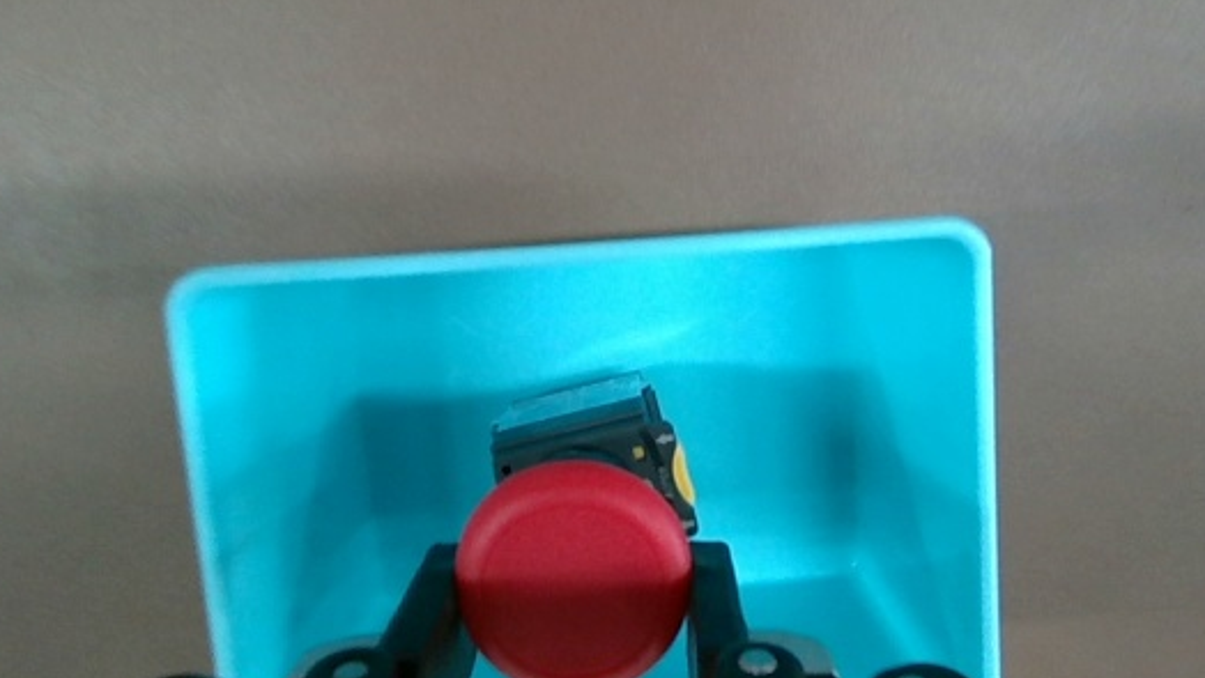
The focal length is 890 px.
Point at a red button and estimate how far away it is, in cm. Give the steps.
Position in the image: (573, 552)
Opposite edges: (458, 579), (688, 579)
Size in pixels = 688 - 458 = 230 px
Real size ≈ 3.7 cm
Depth = focal length · real size / size in pixels = 890 · 3.7 / 230 = 14.3 cm
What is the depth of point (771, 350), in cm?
22.8
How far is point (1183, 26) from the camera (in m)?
0.219
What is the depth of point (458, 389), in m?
0.228
